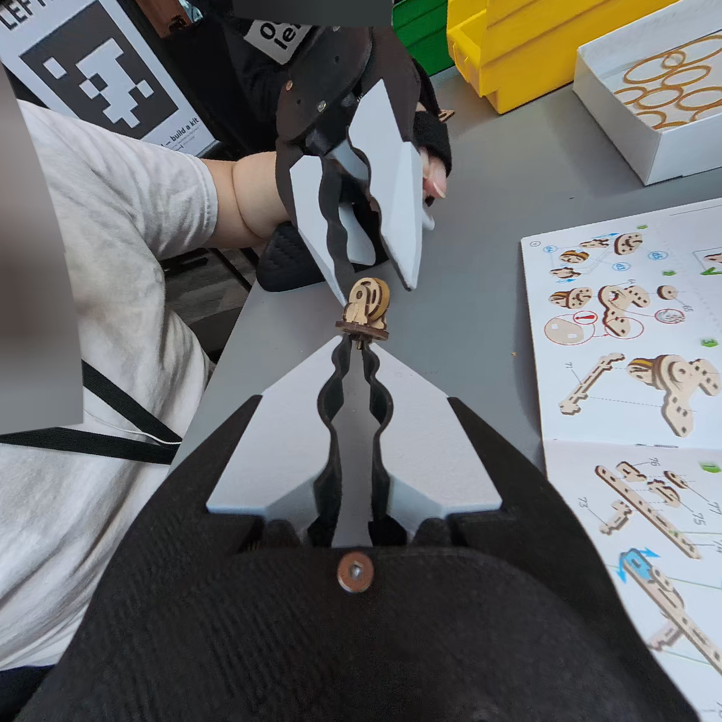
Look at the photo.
> Which is nearer to us in this shot, the spot at (555, 52) or the white box @ (644, 97)? Return JSON.
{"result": "white box @ (644, 97)"}
> Which is nearer to us in this shot, the grey table @ (469, 195) or the small wooden model assembly @ (365, 308)? Return JSON.
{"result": "small wooden model assembly"}
> Which is nearer to us in this shot, the spot at (235, 155) or the spot at (414, 108)? Return JSON.
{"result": "spot at (414, 108)"}
> Which is nearer to us in this shot, the spot at (107, 462) or the spot at (118, 51)? Return JSON.
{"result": "spot at (107, 462)"}
> please estimate depth for the spot at (630, 193)
(in meters) Return JSON.
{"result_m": 0.206}
> In three-dimensional space, how far apart are the grey table @ (469, 195) and the small wooden model assembly @ (365, 308)? (in meters) Return JSON.
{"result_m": 0.216}
> depth from camera for the spot at (71, 449)
(in meters) Return JSON.
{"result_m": 0.218}
